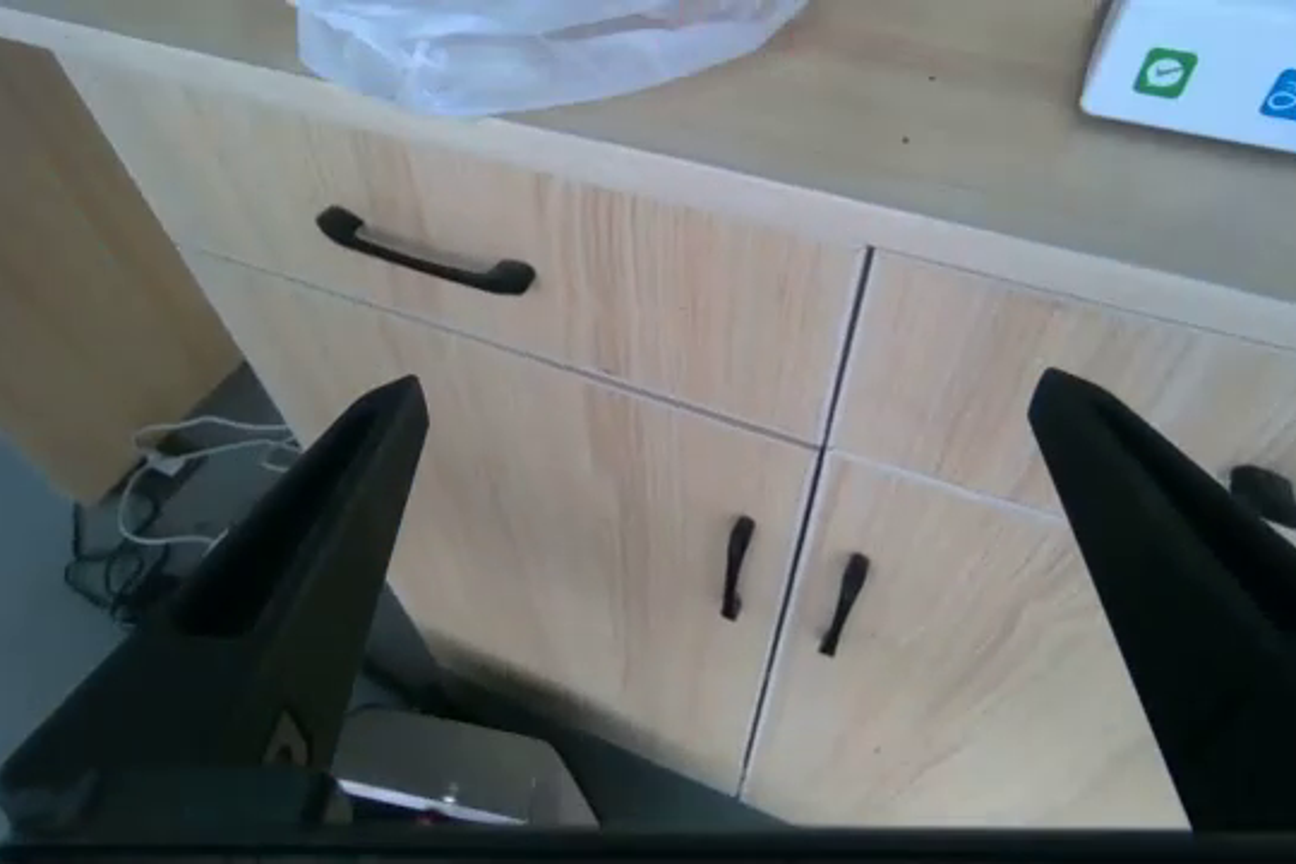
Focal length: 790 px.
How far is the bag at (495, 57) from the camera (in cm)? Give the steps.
Real size ≈ 18.8 cm
Endpoints: (303, 57), (730, 57)
Size in pixels = 730 − 303 = 427 px
Depth = focal length × real size ÷ size in pixels = 790 × 18.8 ÷ 427 = 34.8 cm
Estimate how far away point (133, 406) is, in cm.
138.5
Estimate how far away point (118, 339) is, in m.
1.309
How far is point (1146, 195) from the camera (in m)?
0.297
